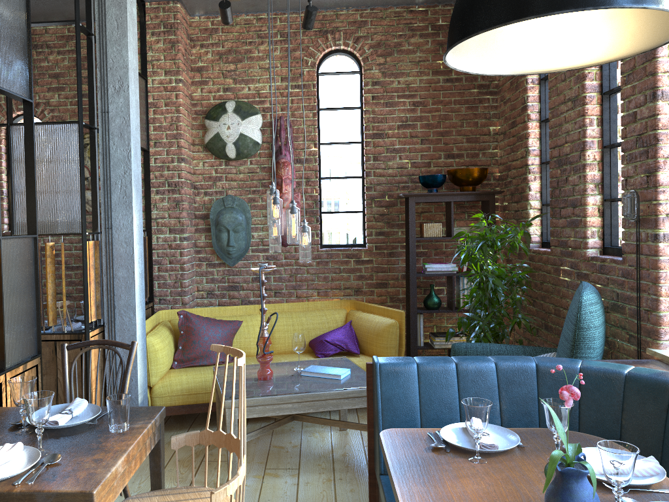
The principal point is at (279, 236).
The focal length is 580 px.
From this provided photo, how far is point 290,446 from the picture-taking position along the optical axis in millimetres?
3743

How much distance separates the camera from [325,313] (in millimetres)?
4920

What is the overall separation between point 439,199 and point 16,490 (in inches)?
150

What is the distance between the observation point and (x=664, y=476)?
169cm

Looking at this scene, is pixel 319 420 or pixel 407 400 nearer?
pixel 407 400

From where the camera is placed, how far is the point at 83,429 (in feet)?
6.84

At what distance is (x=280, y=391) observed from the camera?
3.25 metres

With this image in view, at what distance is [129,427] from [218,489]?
48 cm

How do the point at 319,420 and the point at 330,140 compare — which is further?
the point at 330,140

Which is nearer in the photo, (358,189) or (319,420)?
(319,420)

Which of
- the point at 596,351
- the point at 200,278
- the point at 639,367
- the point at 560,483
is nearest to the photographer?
the point at 560,483

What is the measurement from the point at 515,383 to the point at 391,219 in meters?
2.68

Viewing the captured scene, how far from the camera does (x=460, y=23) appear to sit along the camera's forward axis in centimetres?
134

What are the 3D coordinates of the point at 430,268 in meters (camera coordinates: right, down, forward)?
(1.24, 0.26, 4.74)

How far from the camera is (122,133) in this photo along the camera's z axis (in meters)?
3.66

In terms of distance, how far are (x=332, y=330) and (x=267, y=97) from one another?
2108mm

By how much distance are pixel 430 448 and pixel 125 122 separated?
2.67 meters

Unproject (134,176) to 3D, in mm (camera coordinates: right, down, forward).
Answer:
(-936, -387, 3714)

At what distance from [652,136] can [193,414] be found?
349 cm

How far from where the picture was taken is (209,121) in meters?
5.04

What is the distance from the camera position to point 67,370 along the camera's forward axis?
271cm

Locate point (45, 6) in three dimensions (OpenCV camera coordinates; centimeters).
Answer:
(-198, -193, 484)

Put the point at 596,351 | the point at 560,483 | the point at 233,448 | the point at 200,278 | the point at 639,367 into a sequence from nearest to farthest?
the point at 560,483, the point at 233,448, the point at 639,367, the point at 596,351, the point at 200,278
